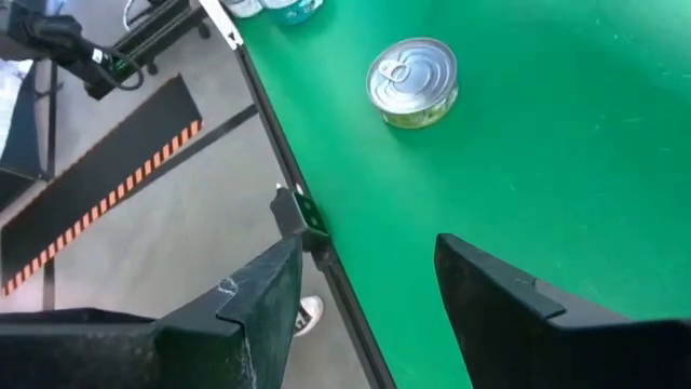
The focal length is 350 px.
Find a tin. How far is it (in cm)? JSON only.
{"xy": [411, 76], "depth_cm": 33.4}
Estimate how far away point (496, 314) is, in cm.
7.4
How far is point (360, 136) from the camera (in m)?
0.374
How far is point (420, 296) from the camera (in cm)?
29.6
